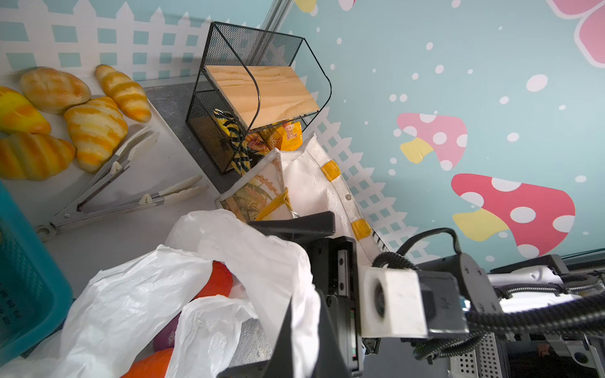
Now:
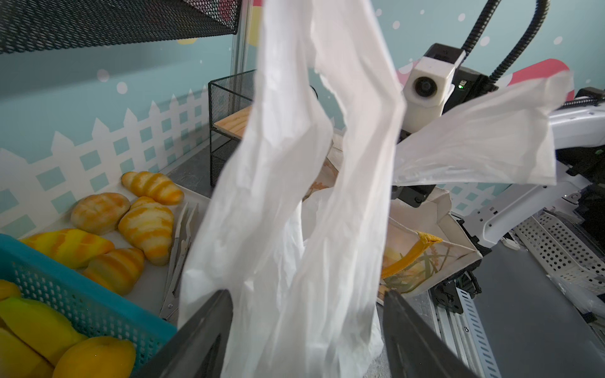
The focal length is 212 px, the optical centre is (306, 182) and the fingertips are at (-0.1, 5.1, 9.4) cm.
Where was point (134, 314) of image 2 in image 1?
[9, 213]
